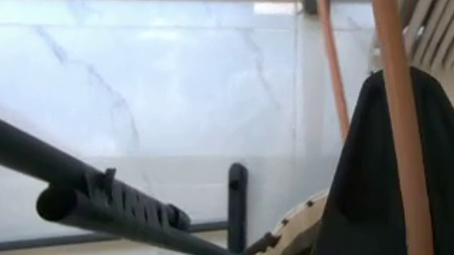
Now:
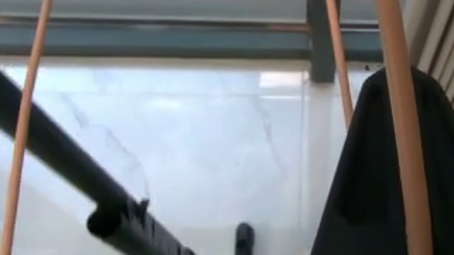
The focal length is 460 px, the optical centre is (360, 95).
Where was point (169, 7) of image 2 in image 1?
out of view
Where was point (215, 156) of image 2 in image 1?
[205, 93]
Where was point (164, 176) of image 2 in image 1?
[153, 112]
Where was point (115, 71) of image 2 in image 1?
[93, 1]
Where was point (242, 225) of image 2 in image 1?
[235, 166]
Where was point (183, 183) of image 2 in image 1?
[172, 121]
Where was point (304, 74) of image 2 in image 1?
[297, 5]
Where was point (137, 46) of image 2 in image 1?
out of view
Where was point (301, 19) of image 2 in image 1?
out of view
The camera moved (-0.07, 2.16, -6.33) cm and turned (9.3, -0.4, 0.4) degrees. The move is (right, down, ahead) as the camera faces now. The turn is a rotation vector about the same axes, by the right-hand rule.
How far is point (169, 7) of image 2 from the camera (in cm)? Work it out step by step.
Match in image 1: out of view, so can't triangulate
Depth by eye ~ 120.7 cm
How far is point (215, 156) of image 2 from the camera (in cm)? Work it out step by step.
Match in image 1: (205, 93)
Lens distortion: small
With the camera's turn undone = (205, 93) rotated by (-9.3, 0.4, -0.4) degrees = (207, 169)
Disparity in y = 169 - 156 = 13 px
Pixels from centre = 169 - 95 = 74 px
Depth = (focal length * move down - pixels from centre * move ahead) / disparity = (460 * 2.16 - 74 * (-6.33)) / 13 = (993.6 - (-468.42)) / 13 = 1462.02 / 13 = 112.5 cm
